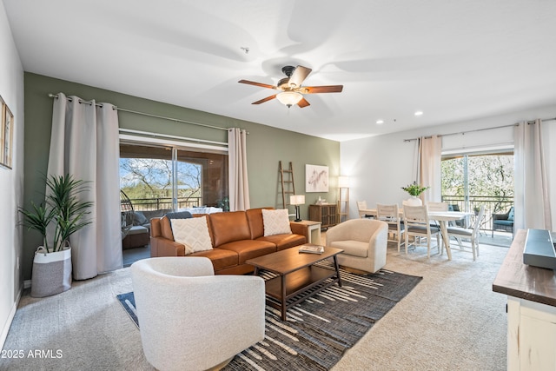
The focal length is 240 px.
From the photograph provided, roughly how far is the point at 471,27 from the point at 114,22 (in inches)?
129

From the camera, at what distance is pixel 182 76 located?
325 centimetres

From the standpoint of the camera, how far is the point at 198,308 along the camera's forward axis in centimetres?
146

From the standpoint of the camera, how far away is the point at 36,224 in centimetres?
288

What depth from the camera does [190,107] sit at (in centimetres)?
451

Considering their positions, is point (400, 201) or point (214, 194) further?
point (400, 201)

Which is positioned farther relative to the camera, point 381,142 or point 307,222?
point 381,142

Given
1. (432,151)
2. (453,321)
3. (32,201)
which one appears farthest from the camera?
(432,151)

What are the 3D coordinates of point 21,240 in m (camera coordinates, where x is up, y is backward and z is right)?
(-0.67, -2.98, -3.14)

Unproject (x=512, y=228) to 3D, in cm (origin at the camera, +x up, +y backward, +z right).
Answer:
(-88, -504, 484)

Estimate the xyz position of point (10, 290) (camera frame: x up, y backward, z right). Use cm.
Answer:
(-100, -231, -254)

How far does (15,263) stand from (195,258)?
2154 mm

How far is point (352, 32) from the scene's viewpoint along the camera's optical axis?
232 centimetres

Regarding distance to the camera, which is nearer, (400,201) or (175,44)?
(175,44)

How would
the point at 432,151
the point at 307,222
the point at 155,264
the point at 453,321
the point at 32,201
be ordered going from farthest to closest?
the point at 432,151, the point at 307,222, the point at 32,201, the point at 453,321, the point at 155,264

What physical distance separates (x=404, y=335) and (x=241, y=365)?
1336mm

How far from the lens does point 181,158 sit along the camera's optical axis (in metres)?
4.52

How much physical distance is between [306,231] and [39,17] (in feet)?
13.1

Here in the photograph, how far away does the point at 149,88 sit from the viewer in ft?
11.9

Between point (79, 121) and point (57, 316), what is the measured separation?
97.0 inches

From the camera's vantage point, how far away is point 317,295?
2.73 m

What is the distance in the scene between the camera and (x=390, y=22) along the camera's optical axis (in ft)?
7.14

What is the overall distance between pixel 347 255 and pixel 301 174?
342 centimetres
